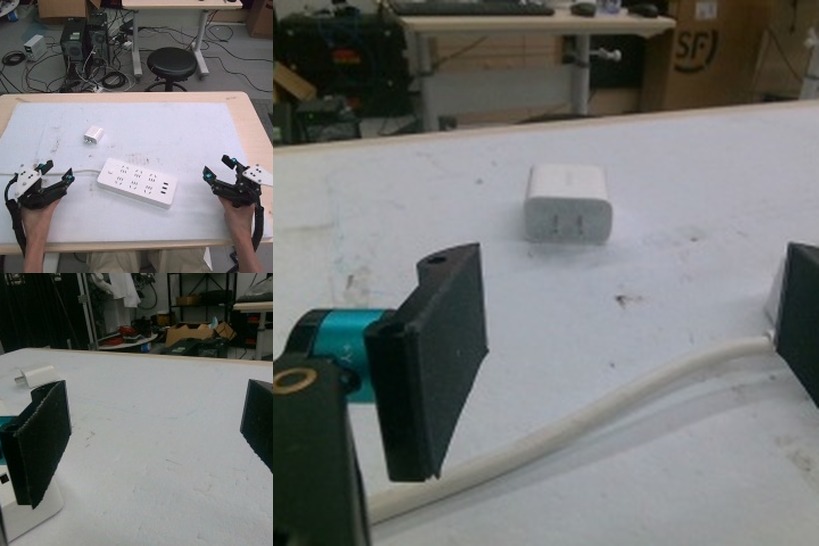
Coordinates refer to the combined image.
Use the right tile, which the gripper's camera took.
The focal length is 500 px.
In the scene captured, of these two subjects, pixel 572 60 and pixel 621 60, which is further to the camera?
pixel 621 60

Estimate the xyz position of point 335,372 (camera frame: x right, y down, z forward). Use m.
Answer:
(-0.029, 0.014, 0.071)

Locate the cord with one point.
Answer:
(585, 415)

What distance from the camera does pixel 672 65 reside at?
237.1cm

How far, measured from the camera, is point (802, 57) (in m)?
2.302

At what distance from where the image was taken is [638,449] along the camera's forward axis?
0.162m

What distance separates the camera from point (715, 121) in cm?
47.3

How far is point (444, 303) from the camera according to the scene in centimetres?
8.6

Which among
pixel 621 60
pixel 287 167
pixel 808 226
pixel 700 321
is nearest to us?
pixel 700 321

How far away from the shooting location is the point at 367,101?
2.556 meters

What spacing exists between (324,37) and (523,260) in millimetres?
2590

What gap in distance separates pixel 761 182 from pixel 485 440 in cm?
28.3

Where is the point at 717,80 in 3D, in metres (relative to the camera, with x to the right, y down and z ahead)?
(0.887, -0.993, 2.475)

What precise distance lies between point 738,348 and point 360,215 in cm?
22.5

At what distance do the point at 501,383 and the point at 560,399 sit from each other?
2.4cm

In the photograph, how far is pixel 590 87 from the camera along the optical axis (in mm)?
2589

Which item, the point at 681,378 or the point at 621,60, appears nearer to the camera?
the point at 681,378

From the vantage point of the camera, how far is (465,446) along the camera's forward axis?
0.536ft
